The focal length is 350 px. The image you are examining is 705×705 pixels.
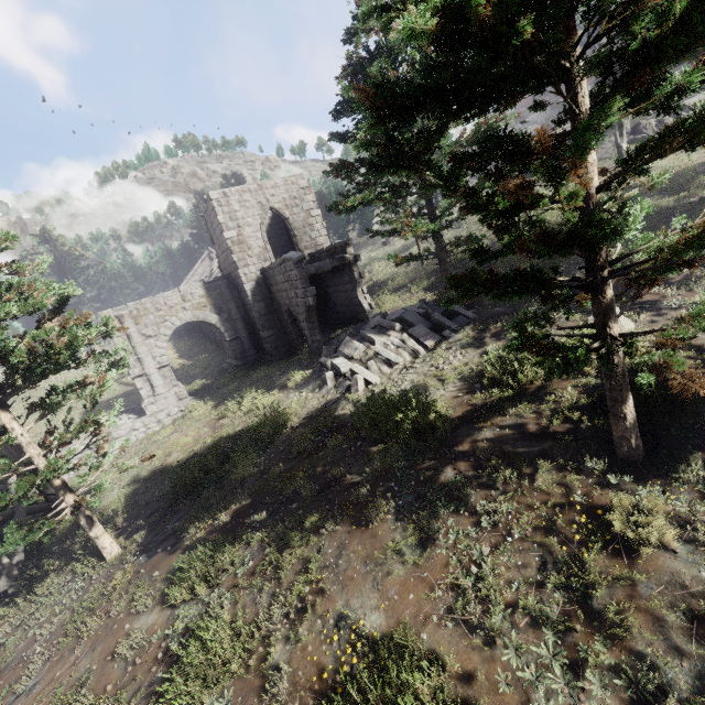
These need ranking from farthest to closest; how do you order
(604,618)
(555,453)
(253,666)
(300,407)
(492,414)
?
(300,407) → (492,414) → (555,453) → (253,666) → (604,618)

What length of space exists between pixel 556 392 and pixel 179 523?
9910 millimetres

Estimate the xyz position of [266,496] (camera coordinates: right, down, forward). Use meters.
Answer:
(-2.08, 3.45, 8.46)

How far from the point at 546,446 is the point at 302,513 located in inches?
194

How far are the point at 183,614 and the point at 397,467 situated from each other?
4715mm

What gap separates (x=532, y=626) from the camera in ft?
13.5

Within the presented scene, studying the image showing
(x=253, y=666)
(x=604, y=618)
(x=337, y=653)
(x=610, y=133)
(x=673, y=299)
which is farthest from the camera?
(x=610, y=133)

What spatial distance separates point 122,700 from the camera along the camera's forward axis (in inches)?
212

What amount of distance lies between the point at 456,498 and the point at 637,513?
2423 mm

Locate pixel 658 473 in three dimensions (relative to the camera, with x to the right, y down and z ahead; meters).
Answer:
(4.36, 1.72, 5.02)

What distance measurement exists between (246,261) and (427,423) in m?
15.7

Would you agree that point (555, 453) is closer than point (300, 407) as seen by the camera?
Yes

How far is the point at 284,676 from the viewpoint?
14.8 ft

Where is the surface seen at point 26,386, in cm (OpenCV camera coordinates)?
(-788, 81, 853)

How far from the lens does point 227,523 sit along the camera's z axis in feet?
26.6

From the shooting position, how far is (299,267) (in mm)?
15422

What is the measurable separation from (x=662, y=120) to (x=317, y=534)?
46.6 metres

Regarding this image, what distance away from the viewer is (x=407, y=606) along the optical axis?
480 centimetres

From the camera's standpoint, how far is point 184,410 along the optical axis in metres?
20.1

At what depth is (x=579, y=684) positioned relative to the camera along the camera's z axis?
11.6 feet

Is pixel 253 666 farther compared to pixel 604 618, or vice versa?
pixel 253 666

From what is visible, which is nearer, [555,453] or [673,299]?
[555,453]

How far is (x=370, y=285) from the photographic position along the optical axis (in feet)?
83.8
